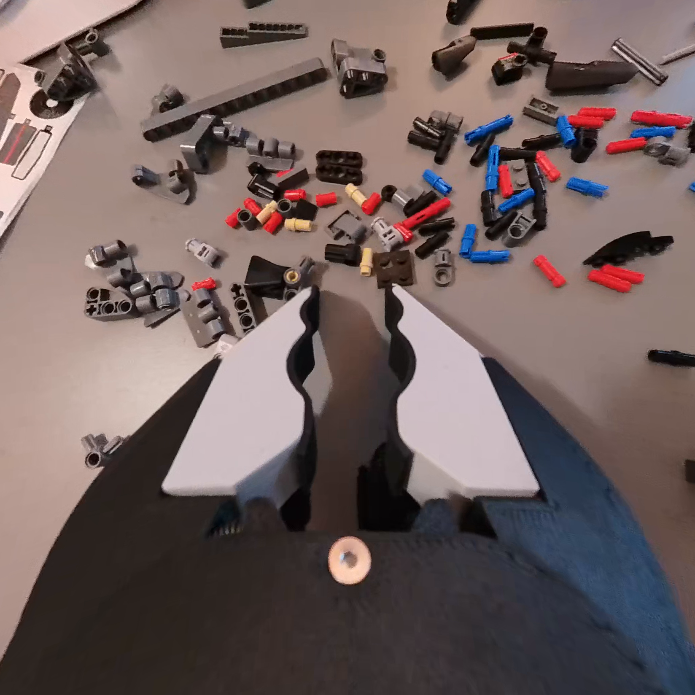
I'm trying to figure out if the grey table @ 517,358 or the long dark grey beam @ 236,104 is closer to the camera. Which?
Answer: The grey table
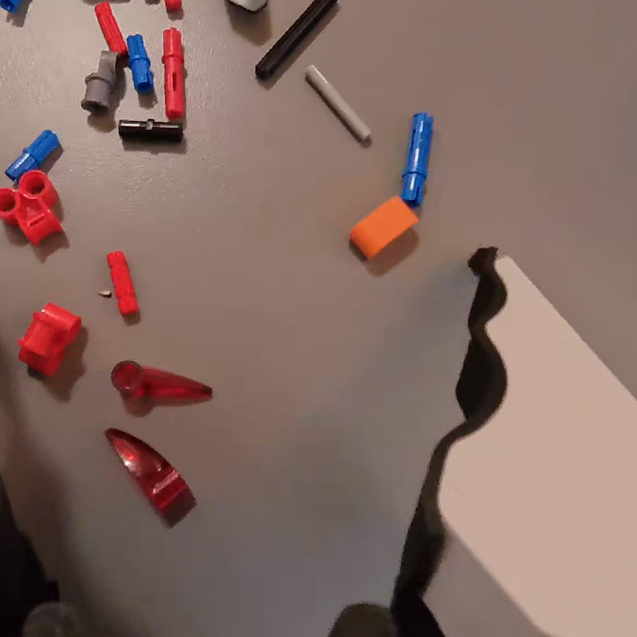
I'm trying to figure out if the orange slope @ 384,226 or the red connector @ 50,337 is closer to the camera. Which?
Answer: The red connector
